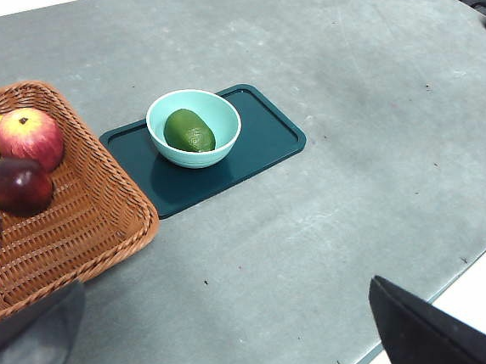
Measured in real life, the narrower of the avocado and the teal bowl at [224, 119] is the avocado.
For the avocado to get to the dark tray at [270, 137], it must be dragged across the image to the right.
